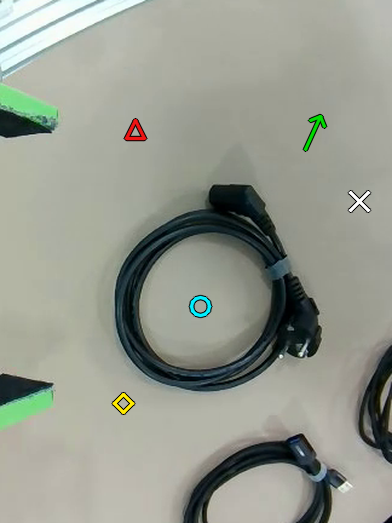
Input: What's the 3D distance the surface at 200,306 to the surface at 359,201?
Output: About 18.3cm, straight-line.
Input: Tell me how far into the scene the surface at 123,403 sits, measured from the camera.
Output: It's about 35.0cm away.
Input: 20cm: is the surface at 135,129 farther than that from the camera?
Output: Yes
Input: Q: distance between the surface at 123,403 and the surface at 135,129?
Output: I get 22.8cm.
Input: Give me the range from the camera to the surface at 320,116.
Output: The camera is 38.8cm from the surface at 320,116.
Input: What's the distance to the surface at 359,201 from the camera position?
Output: That's 39.8cm.
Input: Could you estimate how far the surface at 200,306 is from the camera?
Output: 36.3cm.
